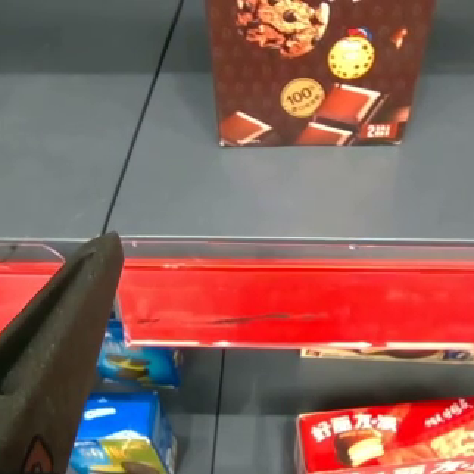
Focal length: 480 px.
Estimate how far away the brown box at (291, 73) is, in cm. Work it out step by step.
Real span ≈ 8.8 cm
Endpoints: (212, 73), (418, 73)
Span in the image = 418 - 212 = 206 px
Distance = focal length × real span / span in the image = 480 × 8.8 / 206 = 20.5 cm
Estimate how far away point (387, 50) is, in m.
0.197
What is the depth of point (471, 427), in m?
0.433
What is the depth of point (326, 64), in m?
0.201
